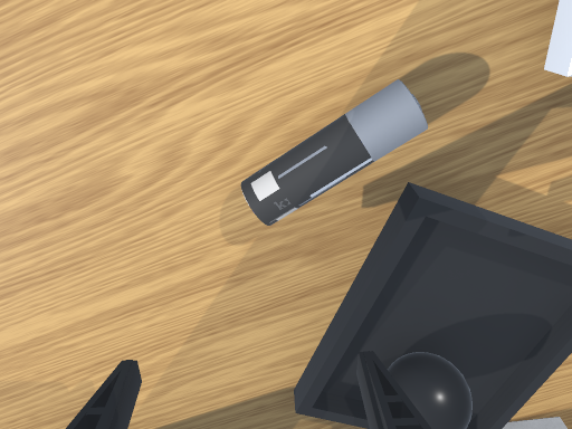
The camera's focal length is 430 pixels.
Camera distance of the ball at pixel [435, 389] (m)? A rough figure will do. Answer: Approximately 0.19 m.
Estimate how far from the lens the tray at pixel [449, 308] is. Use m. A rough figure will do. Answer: Approximately 0.21 m.
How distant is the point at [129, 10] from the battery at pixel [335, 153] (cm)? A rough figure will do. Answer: Approximately 9 cm.
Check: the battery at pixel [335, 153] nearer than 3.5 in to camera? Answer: No.
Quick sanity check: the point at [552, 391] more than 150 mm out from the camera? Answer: Yes.
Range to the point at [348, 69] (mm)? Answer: Approximately 160 mm.
